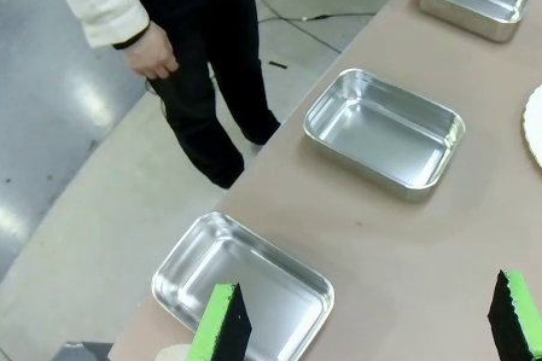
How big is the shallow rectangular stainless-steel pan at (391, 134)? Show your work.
Actual size ≈ 18.6 cm
Opposite edges: (319, 97), (447, 164)
Size in pixels = √((447 - 319)² + (164 - 97)²) = 144 px
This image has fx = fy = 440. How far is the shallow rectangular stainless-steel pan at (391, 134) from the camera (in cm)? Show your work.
Distance from the camera = focal length · actual size / size in pixels = 440 · 18.6 / 144 = 56.8 cm
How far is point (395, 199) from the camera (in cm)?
54.8
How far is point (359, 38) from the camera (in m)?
0.688
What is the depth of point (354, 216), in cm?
54.0
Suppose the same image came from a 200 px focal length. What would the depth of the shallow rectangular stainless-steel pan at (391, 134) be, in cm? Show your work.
Distance from the camera = focal length · actual size / size in pixels = 200 · 18.6 / 144 = 25.8 cm
